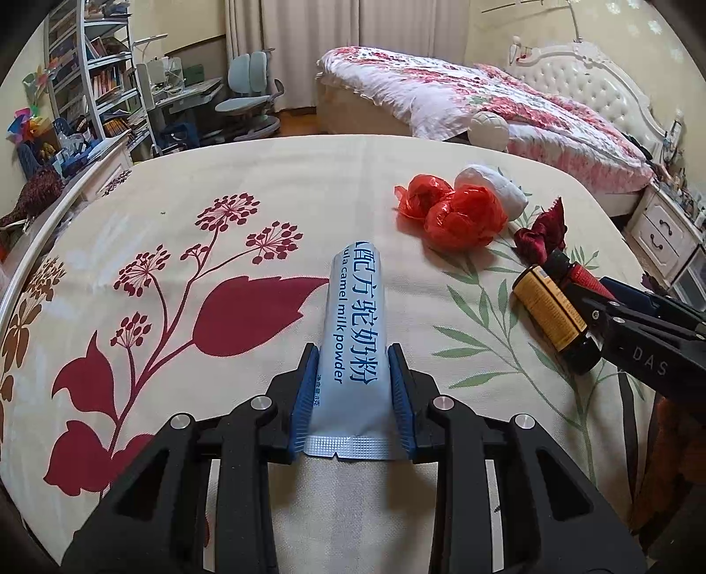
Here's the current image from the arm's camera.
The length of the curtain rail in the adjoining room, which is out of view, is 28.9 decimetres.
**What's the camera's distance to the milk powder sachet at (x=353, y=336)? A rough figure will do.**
107 mm

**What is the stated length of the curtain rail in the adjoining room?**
The stated length of the curtain rail is 28.9 decimetres.

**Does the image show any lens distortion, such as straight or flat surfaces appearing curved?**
Yes, the image shows a wide-angle distortion that makes the surface in the foreground appear curved.

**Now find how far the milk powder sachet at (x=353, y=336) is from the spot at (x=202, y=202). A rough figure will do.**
202 mm

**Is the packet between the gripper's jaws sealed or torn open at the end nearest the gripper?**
The end of the packet nearest the gripper appears to be sealed.

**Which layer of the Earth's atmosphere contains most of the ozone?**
Most of the ozone in the Earth's atmosphere is found in the stratosphere.

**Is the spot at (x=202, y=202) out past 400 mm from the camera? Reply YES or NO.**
NO

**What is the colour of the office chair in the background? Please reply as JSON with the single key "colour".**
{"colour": "light blue-grey"}

